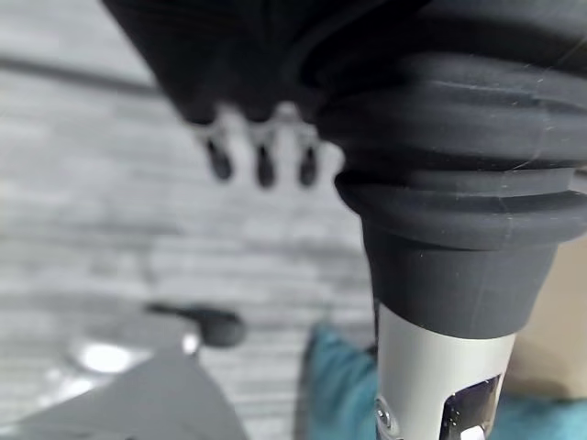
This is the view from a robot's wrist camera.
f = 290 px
1. Where along the depth axis is pixel <542, 85>, counting from the camera (cm)?
6.2 centimeters
2. Can you tell how far pixel <416, 329> is from the camera (cm)?
8.7 centimeters
3. Depth of pixel <426, 423> from the viewer (cm)?
9.5 centimeters
4. From the camera, how far is pixel <465, 388> (cm)?
8.6 centimeters
5. How far is pixel <144, 32> from me, looking through this camera (cm)?
8.1 centimeters
6. Give the depth of pixel <393, 398> relative to the camera. [cm]
10.1 centimeters
7. I'd like the distance from the camera to pixel <400, 343>. [cm]
9.2 centimeters
